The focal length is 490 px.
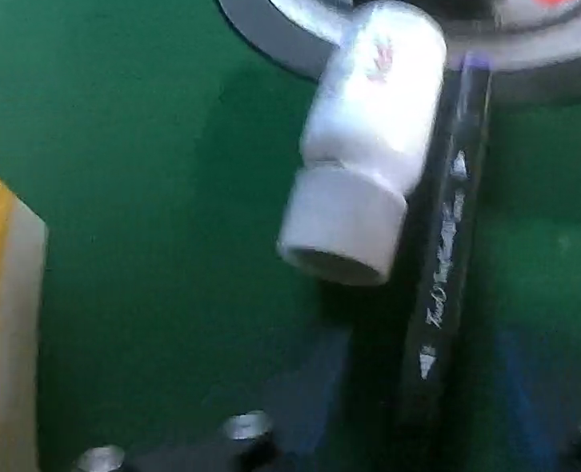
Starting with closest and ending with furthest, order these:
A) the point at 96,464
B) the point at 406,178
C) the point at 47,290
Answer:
1. the point at 96,464
2. the point at 406,178
3. the point at 47,290

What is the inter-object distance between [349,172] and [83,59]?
0.503ft

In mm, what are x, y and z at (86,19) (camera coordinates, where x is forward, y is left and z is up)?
(216, 108, 102)

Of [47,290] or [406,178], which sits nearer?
[406,178]

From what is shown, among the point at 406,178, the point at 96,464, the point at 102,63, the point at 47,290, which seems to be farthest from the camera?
the point at 102,63

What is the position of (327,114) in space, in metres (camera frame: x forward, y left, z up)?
(0.125, -0.009, 0.031)

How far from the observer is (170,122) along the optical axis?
6.91 inches

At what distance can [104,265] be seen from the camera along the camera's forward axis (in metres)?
0.157

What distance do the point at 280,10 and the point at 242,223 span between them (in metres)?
0.096

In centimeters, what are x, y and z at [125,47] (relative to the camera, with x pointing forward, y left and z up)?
(19.9, 7.7, 8.0)

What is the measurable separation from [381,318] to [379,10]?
9.1 centimetres

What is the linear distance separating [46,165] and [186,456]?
0.147 metres

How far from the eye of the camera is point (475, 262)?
13.3 centimetres

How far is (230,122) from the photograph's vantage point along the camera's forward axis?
6.70 inches

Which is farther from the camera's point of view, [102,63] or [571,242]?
[102,63]

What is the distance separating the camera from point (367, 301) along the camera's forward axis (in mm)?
136

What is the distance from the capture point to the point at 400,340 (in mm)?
129

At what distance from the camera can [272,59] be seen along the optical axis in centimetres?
17.9

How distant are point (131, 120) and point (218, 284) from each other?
0.254ft

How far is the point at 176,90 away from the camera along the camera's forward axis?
18.2 centimetres

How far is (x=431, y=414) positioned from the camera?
0.352ft

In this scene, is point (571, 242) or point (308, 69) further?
point (308, 69)

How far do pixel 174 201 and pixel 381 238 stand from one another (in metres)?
0.076
